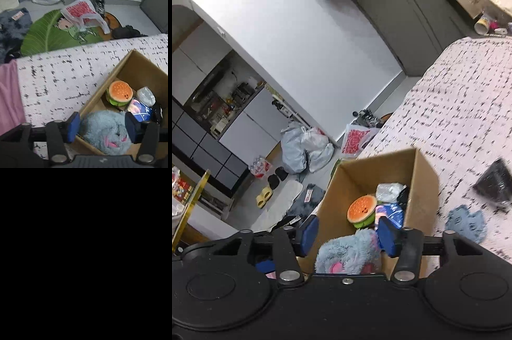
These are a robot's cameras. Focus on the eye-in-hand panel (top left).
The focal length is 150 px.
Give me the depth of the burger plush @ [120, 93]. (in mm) Roughly 276 millimetres.
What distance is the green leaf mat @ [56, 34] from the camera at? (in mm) Roughly 977 millimetres.
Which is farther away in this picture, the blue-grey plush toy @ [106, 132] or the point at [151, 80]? The point at [151, 80].
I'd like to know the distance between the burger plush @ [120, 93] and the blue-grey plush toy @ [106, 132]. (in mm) Roughly 100 millimetres.
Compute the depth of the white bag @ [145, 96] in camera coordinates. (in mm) Roughly 280 millimetres.
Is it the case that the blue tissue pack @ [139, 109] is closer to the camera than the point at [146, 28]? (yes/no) Yes.
